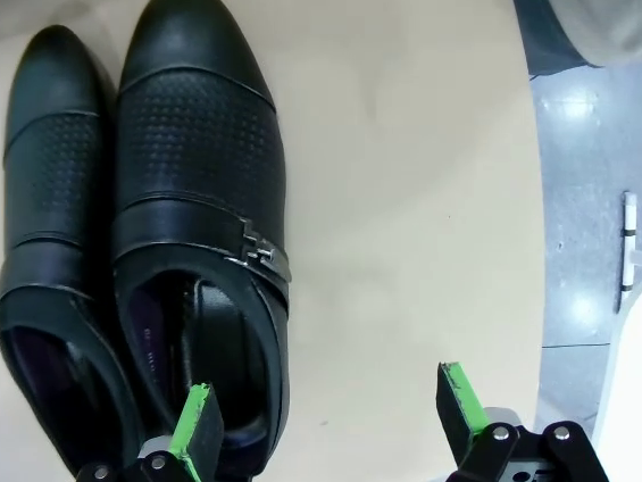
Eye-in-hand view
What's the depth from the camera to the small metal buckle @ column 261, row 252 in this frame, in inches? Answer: 7.1
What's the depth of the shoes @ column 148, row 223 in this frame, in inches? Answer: 6.2
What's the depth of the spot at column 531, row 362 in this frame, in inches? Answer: 11.6
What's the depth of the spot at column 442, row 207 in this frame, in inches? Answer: 10.4
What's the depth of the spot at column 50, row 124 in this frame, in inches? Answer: 7.2
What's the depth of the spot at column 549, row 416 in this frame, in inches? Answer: 52.1
